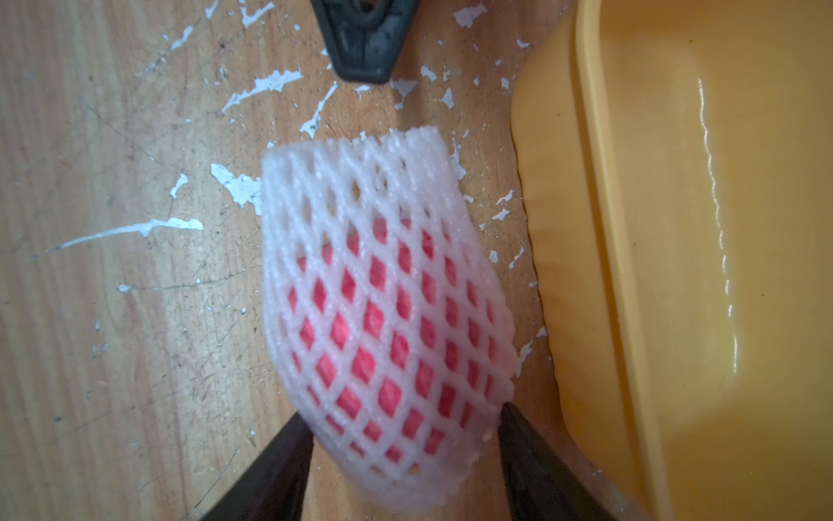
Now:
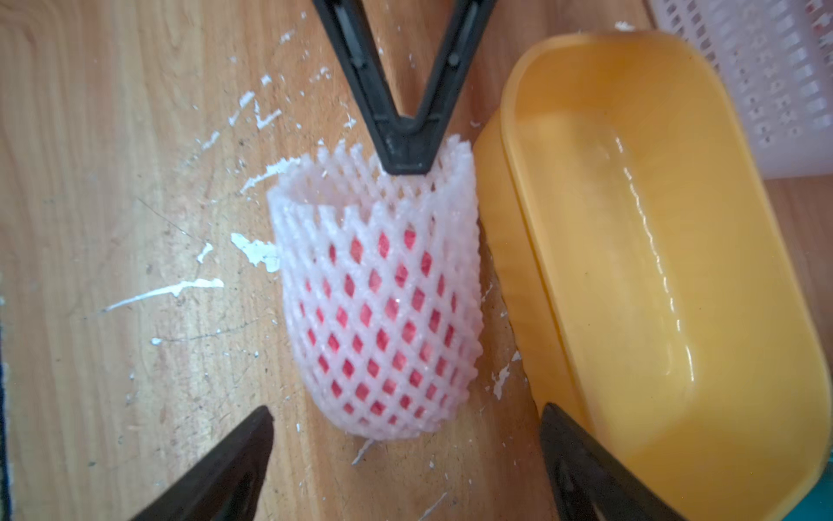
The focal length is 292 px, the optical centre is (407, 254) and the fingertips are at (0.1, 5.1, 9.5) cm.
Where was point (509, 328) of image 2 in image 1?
[537, 301]
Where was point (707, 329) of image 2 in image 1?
[764, 319]
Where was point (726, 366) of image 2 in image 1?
[780, 361]
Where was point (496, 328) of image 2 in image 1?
[522, 300]
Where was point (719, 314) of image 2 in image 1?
[788, 304]
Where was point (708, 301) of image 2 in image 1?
[776, 287]
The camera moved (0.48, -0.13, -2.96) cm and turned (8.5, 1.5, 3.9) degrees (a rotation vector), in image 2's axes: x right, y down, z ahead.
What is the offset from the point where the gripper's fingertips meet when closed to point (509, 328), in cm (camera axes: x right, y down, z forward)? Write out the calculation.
Same point in image 1: (537, 301)
Lens distortion: small
Corrected for the turn = (537, 301) rotated by (-8.5, -1.5, -3.9) degrees = (537, 337)
Shift in x = 537 - 509 = 28 px
Pixels from centre = 537 - 407 = 130 px
Depth = (focal length · move right - pixels from centre · move ahead) / shift = (292 · 0.48 - 130 · (-2.96)) / 28 = (140.16 - (-384.8)) / 28 = 524.96 / 28 = 18.7 cm
Right of the camera ≈ 6.6 cm
Down from the camera ≈ 4.5 cm
Offset = (right, down, depth) - fingertips = (6.6, 4.5, 18.7) - (0.1, 5.1, 9.5) = (6.5, -0.6, 9.2) cm
Between the fingers? no
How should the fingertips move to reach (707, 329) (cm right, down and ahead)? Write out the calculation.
Same point in image 1: (764, 319)
Lens distortion: small
Corrected for the turn = (764, 319) rotated by (-8.5, -1.5, -3.9) degrees = (764, 339)
Shift in x = 764 - 707 = 57 px
Pixels from centre = 764 - 407 = 357 px
Depth = (focal length · move right - pixels from centre · move ahead) / shift = (292 · 0.48 - 357 · (-2.96)) / 57 = (140.16 - (-1056.72)) / 57 = 1196.88 / 57 = 21.0 cm
Right of the camera ≈ 21.7 cm
Down from the camera ≈ 5.1 cm
Offset = (right, down, depth) - fingertips = (21.7, 5.1, 21.0) - (0.1, 5.1, 9.5) = (21.6, 0.0, 11.5) cm
Between the fingers? no
